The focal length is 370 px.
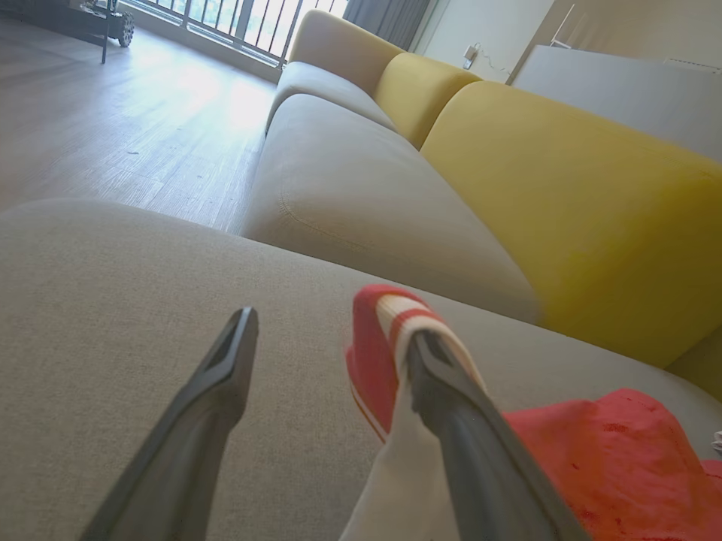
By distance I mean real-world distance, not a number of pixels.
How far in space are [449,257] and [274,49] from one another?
350.8 cm

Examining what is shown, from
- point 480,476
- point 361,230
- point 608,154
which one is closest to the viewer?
point 480,476

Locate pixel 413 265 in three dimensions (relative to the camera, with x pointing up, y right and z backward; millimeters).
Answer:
(8, 87, -636)

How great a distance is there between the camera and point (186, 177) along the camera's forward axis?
1.220 meters

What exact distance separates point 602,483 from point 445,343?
26.9cm

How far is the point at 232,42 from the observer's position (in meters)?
3.249

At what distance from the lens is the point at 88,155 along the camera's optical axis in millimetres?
1063

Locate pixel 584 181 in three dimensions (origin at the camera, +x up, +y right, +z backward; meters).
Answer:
(0.186, 0.466, -0.812)

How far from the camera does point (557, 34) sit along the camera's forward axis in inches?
64.40

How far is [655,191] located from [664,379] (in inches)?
12.71

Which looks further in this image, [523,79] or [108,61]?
[108,61]

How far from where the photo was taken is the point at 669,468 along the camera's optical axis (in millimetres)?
309

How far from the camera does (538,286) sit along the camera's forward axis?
816mm

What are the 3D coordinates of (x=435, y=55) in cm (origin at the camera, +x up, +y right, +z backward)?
(152.2, 52.0, -269.7)

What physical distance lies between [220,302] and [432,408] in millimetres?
235

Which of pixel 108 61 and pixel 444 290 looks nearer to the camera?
pixel 444 290

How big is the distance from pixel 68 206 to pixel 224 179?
106.8 cm

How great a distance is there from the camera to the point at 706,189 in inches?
25.08

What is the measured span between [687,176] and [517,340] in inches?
19.24

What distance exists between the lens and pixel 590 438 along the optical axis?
1.039 ft

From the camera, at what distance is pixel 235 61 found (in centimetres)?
321.3

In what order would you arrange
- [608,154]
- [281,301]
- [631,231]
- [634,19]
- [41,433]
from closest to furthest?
[41,433], [281,301], [631,231], [608,154], [634,19]

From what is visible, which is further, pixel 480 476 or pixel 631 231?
pixel 631 231
